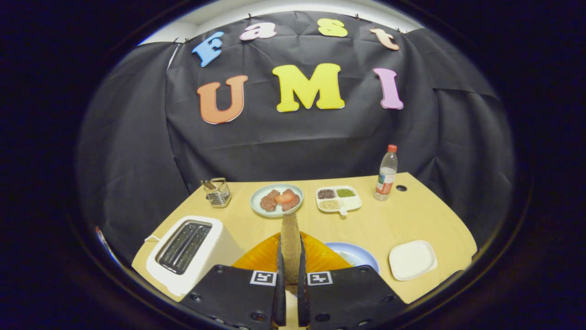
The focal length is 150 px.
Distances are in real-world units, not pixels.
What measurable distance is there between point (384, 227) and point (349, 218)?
12.6 centimetres

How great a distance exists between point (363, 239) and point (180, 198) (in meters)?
1.067

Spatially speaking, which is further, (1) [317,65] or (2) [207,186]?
(1) [317,65]

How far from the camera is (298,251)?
0.094m

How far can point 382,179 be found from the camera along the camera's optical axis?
0.466m

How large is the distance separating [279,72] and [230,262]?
2.873 feet

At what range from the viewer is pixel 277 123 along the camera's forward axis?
28.39 inches

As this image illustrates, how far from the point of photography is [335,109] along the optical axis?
0.693m

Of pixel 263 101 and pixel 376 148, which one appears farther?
pixel 376 148

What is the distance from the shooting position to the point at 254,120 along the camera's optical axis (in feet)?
2.319

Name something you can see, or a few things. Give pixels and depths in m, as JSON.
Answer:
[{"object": "orange plate", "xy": [261, 256], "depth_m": 0.087}, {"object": "toaster", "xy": [190, 250], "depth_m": 0.160}]

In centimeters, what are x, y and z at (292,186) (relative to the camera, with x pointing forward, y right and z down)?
(60.6, -1.9, 8.7)

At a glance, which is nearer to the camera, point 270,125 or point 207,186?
point 207,186

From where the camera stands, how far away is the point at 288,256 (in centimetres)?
8.8

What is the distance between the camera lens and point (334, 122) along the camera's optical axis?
0.718m

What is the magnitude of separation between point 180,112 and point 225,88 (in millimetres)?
346

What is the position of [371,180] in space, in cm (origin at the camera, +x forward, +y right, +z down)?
(66.2, 36.6, 7.0)

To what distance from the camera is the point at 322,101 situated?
67.9 cm
